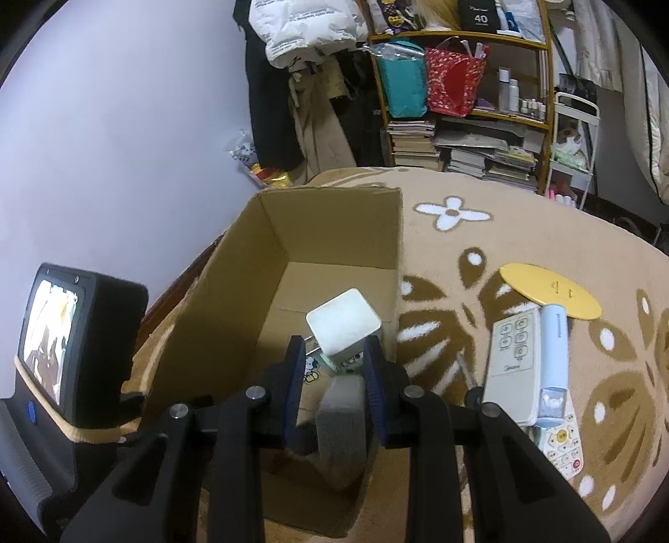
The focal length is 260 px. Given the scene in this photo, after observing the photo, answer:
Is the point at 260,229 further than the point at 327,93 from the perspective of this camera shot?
No

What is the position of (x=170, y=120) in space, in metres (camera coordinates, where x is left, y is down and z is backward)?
(0.646, -0.617, -0.718)

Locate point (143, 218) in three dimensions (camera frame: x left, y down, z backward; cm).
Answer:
(74.8, -22.9, -78.5)

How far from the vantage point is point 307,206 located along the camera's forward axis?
0.243m

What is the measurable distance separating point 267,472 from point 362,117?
119.7 cm

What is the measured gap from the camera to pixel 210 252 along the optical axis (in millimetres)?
1103

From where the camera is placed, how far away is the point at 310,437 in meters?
0.177

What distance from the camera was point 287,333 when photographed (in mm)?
261

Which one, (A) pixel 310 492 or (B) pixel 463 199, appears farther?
(B) pixel 463 199

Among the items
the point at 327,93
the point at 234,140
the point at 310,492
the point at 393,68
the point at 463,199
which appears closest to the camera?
the point at 310,492

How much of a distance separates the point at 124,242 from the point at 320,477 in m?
1.034

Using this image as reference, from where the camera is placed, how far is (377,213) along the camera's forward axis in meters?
0.230

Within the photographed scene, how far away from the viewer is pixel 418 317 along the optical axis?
9.50 inches

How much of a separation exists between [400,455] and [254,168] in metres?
1.105

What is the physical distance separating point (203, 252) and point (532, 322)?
120.0 centimetres

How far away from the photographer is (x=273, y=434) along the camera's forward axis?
62mm

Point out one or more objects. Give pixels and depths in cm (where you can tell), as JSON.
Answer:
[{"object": "cardboard box", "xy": [335, 226], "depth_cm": 25.7}, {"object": "grey block", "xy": [343, 414]}]

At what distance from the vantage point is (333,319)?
0.204m
